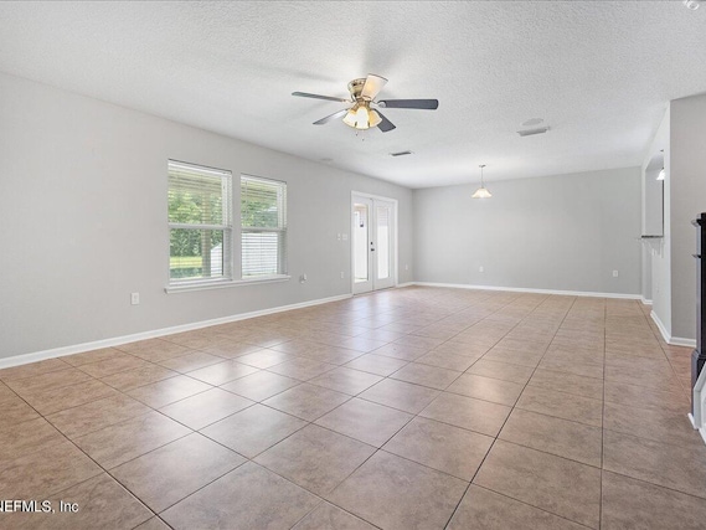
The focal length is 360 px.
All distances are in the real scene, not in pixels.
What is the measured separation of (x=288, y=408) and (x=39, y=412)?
63.1 inches

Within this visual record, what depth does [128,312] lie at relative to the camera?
12.7 ft

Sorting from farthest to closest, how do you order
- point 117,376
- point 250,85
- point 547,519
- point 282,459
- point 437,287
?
point 437,287 > point 250,85 > point 117,376 > point 282,459 > point 547,519

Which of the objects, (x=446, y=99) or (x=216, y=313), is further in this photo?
(x=216, y=313)

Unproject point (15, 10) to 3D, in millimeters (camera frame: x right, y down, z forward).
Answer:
(-2205, -1660, 2247)

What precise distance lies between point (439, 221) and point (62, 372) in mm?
8046

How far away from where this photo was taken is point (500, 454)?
181 centimetres

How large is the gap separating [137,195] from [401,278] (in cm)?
649

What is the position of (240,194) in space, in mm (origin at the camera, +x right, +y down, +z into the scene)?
(-1635, -1020, 5085)

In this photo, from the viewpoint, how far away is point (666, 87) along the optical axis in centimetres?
352

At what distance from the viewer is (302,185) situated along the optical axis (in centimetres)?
614

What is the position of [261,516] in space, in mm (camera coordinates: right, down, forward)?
(-358, 974, 1369)

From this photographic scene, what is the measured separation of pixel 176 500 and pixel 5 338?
286 centimetres

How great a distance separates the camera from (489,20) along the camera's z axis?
96.9 inches

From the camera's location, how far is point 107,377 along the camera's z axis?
9.27 ft

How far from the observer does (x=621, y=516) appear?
1.40 meters

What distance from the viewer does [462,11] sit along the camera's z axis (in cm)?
236

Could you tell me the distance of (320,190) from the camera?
6540 mm

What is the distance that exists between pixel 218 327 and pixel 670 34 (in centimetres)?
516

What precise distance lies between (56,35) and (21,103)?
105 centimetres

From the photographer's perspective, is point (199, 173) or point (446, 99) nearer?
point (446, 99)

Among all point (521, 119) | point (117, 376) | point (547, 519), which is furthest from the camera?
point (521, 119)

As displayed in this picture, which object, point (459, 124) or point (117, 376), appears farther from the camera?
point (459, 124)
